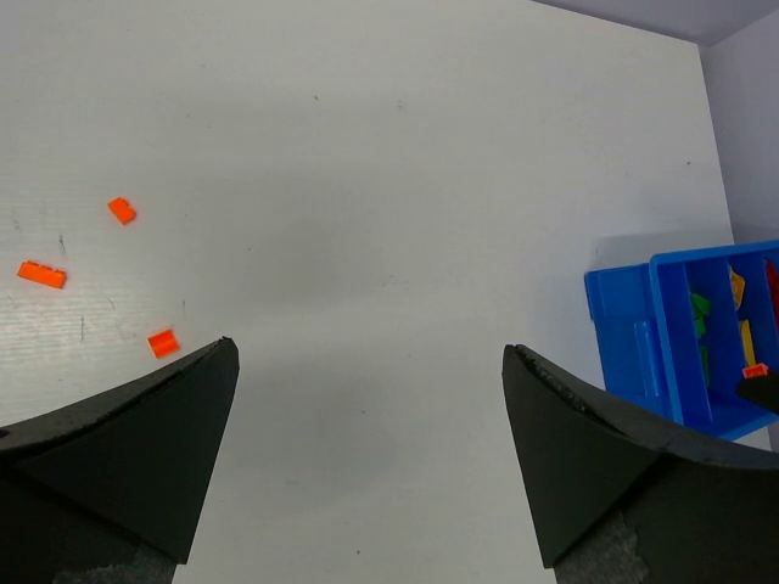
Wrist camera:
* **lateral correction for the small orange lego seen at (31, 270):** left
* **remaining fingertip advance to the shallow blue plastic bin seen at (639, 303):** 8.5 inches
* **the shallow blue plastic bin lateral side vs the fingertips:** right
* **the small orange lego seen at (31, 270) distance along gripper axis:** 4.7 inches
